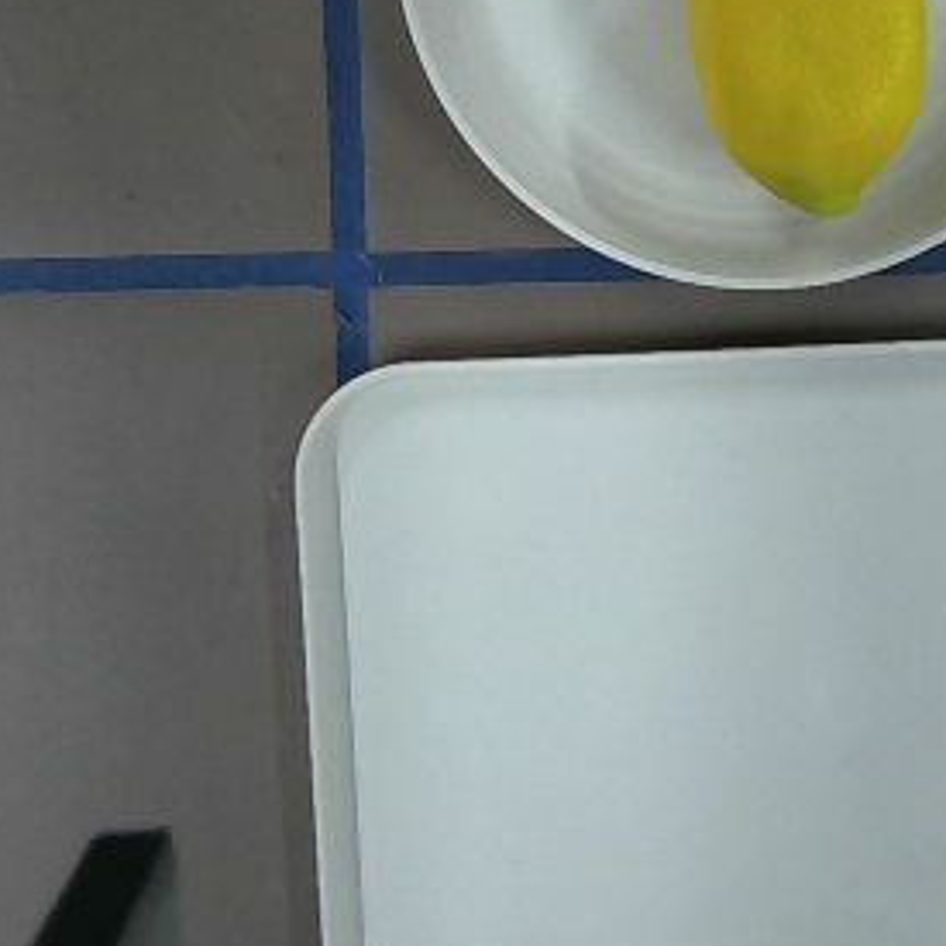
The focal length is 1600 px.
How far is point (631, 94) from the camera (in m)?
0.45
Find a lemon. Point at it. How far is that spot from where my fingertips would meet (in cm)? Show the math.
Where the fingertips would meet: pixel (654, 858), depth ≈ 16.0 cm
Lemon: pixel (806, 22), depth ≈ 38.8 cm
Forward = object depth - fingertip depth = 38.8 - 16.0 = 22.8 cm
Right of the fingertips ≈ 5.4 cm
Down from the fingertips ≈ -12.1 cm
Total distance = √(forward² + right² + down²) = √(22.8² + 5.4² + (-12.1)²) = 26.4 cm
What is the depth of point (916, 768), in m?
0.48
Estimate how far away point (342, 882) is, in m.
0.48
